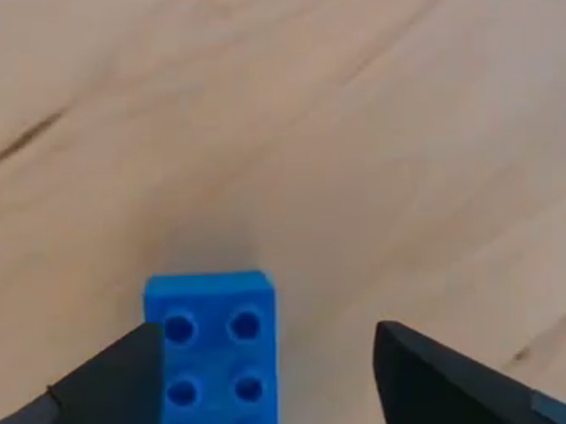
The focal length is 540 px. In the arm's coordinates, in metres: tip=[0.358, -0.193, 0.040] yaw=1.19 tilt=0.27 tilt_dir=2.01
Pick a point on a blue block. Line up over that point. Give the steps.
Blue block: pixel (211, 307)
Spot straight below the gripper: (239, 323)
Gap right in the image ≈ -0.006 m
Gap up in the image ≈ 0.003 m
Image right, in the arm's axes = (cos(yaw), sin(yaw)) = (cos(1.19), sin(1.19)) = (0.372, 0.928)
Image up, in the arm's axes = (-sin(yaw), cos(yaw)) = (-0.928, 0.372)
Move = gap right × image right + gap up × image up = -0.006 × (0.372, 0.928) + 0.003 × (-0.928, 0.372) = (-0.005, -0.004) m
Goal = tip + move = (0.358, -0.193) + (-0.005, -0.004) = (0.353, -0.197) m
Distance to move = √((-0.005)² + (-0.004)²) = 0.006 m
Lined up already (within 0.02 m)? 0.006 < 0.02, so yes
